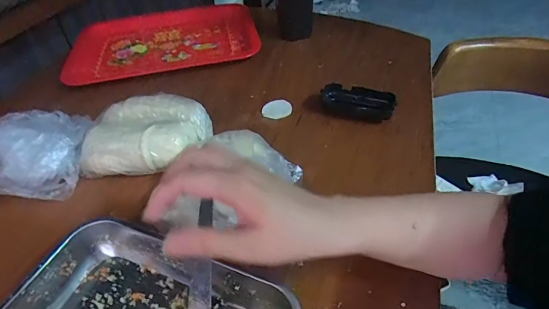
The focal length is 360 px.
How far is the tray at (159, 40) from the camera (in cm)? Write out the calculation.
Endpoints: (63, 64), (258, 33)
True span ~ 42.5 cm
Apparent span = sqrt((258 - 63)**2 + (64 - 33)**2) = 197 px
Depth = focal length * true span / apparent span = 360 * 42.5 / 197 = 77.7 cm
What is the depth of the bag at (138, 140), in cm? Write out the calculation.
Endpoints: (81, 144), (213, 130)
True span ~ 18.2 cm
Apparent span = sqrt((213 - 81)**2 + (144 - 130)**2) = 133 px
Depth = focal length * true span / apparent span = 360 * 18.2 / 133 = 49.3 cm
